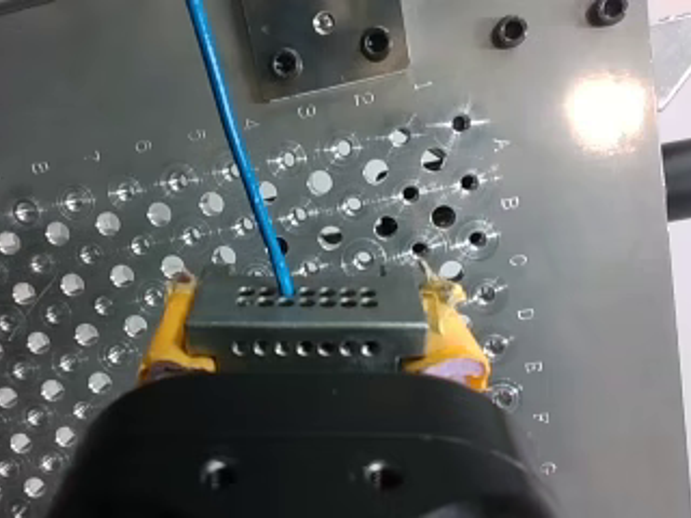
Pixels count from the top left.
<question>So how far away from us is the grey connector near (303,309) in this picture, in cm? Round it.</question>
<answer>12 cm from the camera.</answer>
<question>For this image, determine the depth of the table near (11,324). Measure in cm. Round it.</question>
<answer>Its depth is about 25 cm.</answer>
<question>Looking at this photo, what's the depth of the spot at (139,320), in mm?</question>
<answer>Looks like 248 mm.</answer>
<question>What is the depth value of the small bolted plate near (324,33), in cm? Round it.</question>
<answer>22 cm.</answer>
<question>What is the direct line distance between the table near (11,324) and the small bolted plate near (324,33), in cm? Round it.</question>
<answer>Looks like 16 cm.</answer>
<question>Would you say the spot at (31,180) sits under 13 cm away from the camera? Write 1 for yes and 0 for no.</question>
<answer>0</answer>
